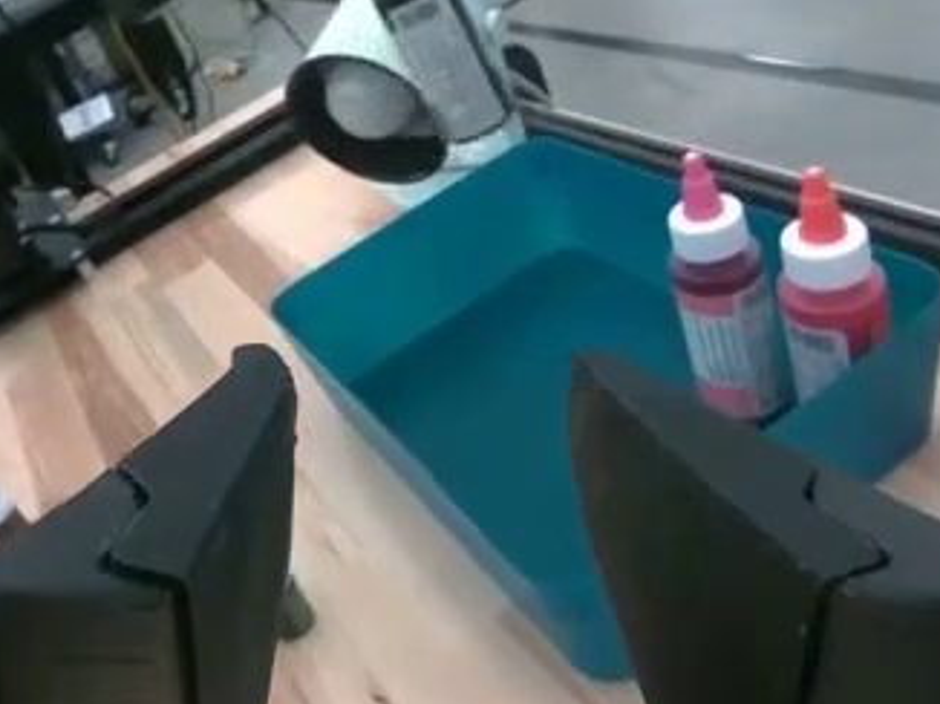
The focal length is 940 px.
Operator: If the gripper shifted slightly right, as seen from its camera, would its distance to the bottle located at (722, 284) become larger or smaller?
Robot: Smaller
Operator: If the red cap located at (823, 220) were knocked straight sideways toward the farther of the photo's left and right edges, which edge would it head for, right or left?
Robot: Left
